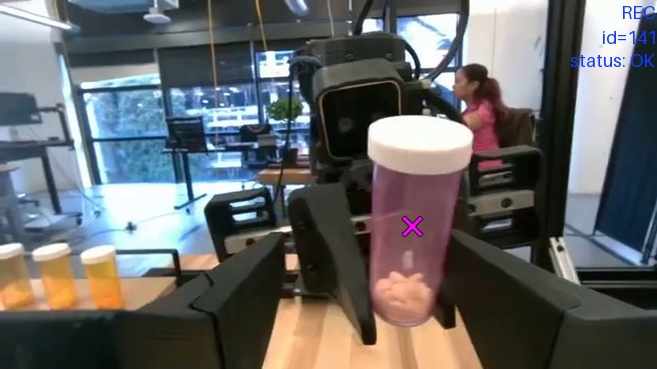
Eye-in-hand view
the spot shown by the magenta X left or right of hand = right
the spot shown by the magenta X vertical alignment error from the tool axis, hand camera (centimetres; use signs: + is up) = +1.5
